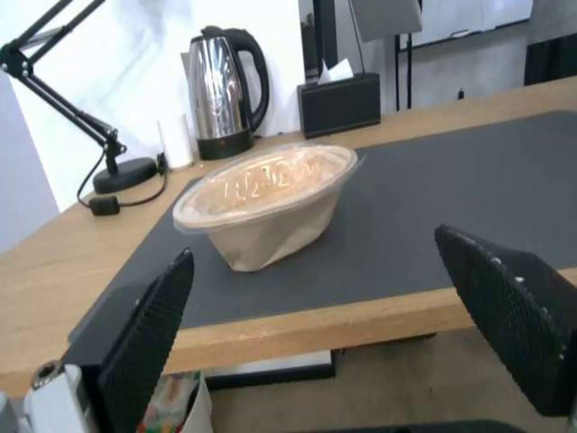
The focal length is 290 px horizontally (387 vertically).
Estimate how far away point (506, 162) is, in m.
0.43
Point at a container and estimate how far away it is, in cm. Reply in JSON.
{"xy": [267, 212], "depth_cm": 25.3}
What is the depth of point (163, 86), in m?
0.85
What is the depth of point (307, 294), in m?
0.27
